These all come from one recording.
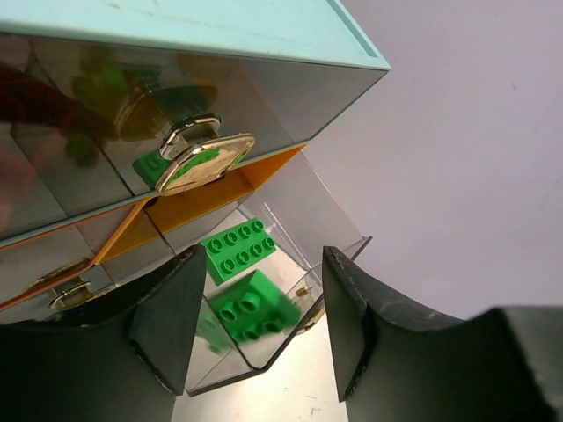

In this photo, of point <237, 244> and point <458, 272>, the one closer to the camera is point <237, 244>.
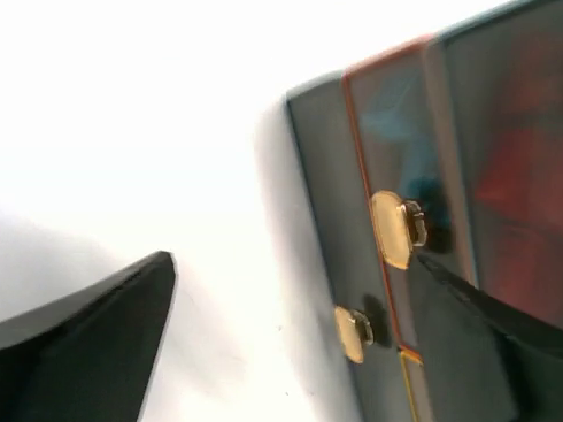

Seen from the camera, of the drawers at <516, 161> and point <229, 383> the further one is point <229, 383>.
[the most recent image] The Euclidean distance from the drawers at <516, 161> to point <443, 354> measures 3.2 inches.
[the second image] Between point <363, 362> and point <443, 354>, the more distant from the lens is point <363, 362>.
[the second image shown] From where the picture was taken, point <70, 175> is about 10.8 inches away.
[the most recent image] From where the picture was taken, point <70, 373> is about 3.5 inches away.
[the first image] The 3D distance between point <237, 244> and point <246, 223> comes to 0.9 inches.
